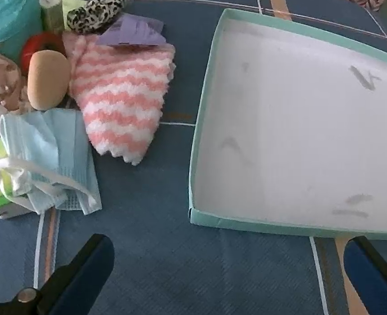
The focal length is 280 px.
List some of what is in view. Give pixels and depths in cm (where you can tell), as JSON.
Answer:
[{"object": "tan oval sponge", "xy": [45, 79], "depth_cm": 19.0}, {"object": "purple cloth", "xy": [133, 31], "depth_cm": 22.4}, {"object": "shallow teal-rimmed tray", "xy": [203, 126]}, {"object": "pink-and-white zigzag towel", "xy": [120, 103], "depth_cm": 20.0}]

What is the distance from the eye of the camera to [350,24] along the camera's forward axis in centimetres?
35.9

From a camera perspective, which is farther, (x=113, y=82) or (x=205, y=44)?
(x=205, y=44)

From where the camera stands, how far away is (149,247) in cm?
17.8

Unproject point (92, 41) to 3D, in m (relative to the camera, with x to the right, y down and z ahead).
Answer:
(-0.104, -0.115, 0.248)

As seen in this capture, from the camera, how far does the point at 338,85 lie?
26.7cm

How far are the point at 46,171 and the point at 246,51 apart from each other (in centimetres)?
22.8

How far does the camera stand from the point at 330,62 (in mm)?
287

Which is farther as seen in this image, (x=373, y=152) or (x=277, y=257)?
(x=373, y=152)

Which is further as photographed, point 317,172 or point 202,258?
point 317,172

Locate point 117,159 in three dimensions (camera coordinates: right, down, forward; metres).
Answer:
(-0.059, 0.001, 0.209)

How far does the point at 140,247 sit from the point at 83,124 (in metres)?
0.103

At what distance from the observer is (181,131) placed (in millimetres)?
227

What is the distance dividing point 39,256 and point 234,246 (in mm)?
140

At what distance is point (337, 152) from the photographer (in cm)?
22.4

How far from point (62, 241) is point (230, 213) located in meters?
0.122

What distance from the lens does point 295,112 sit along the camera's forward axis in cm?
24.3

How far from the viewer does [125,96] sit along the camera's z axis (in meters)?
0.202
